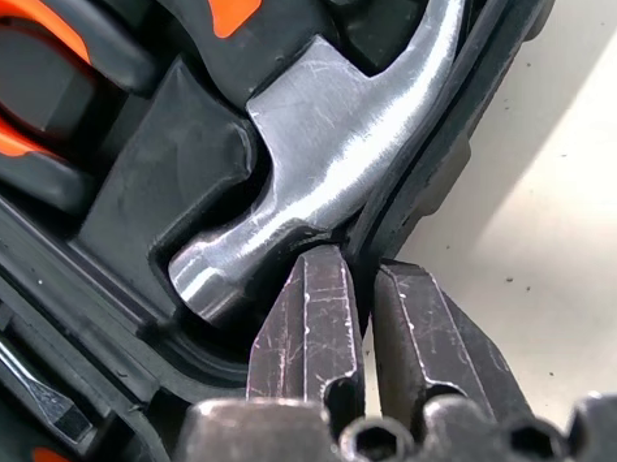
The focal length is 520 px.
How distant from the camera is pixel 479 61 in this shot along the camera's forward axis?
0.089 meters

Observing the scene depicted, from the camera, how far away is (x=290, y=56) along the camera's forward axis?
3.80 inches

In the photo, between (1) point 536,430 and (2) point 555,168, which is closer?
(1) point 536,430

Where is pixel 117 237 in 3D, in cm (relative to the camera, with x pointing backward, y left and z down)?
(-11.3, 4.2, 0.1)

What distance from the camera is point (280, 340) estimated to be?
6.9 centimetres

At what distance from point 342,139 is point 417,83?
0.053 feet

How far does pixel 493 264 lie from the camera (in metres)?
0.127

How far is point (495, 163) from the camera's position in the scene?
0.127m

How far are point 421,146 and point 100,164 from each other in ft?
0.251

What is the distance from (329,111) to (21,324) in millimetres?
97

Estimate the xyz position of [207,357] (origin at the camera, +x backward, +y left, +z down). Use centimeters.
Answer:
(-10.9, 2.1, 2.7)

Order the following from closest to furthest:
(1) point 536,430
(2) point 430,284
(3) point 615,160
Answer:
1. (1) point 536,430
2. (2) point 430,284
3. (3) point 615,160

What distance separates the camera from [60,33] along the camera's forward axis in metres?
0.110

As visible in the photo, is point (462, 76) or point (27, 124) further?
point (27, 124)

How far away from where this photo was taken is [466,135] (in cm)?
9.6

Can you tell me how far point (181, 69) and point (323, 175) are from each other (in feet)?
0.121

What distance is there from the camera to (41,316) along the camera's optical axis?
0.121 metres

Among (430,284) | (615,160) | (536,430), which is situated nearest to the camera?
(536,430)

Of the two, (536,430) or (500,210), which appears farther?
(500,210)

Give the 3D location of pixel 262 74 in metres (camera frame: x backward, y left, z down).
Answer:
(-0.098, 0.009, -0.029)

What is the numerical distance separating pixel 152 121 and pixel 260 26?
0.030 meters

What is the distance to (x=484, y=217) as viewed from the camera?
12.8 centimetres

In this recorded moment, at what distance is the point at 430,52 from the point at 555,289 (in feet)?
0.220
